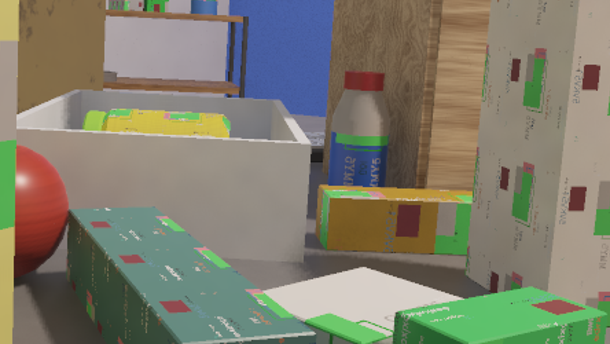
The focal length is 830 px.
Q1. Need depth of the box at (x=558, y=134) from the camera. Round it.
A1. 44cm

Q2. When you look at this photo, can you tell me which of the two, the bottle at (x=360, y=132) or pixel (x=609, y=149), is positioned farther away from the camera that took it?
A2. The bottle at (x=360, y=132)

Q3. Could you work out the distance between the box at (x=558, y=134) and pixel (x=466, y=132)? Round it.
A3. 20cm

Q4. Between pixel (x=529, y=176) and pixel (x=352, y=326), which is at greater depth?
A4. Pixel (x=529, y=176)

